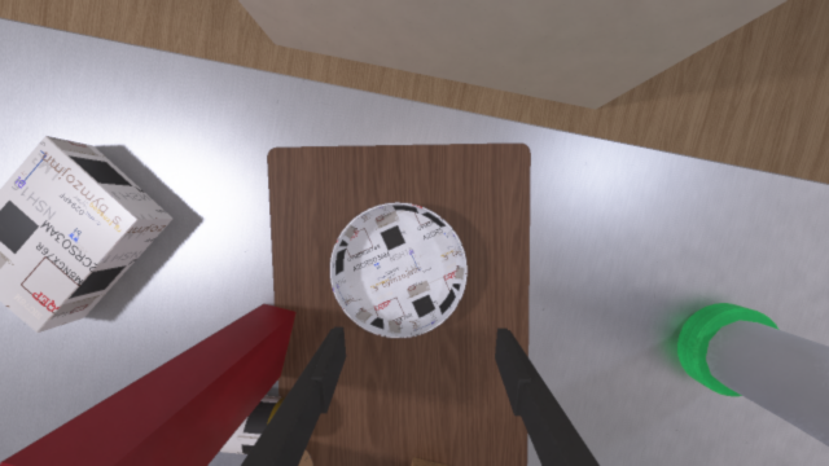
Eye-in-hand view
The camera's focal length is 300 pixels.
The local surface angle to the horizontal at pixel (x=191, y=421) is 90°.
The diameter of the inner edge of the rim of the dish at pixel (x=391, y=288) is 12.6 centimeters.
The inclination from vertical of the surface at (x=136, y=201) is 0°.
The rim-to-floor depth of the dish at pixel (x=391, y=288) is 2.5 centimeters.
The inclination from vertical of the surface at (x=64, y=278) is 90°.
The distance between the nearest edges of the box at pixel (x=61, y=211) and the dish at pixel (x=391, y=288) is 17.0 centimeters.
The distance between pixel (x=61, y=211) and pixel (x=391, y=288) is 30.1 centimeters.
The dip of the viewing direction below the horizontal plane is 86°.
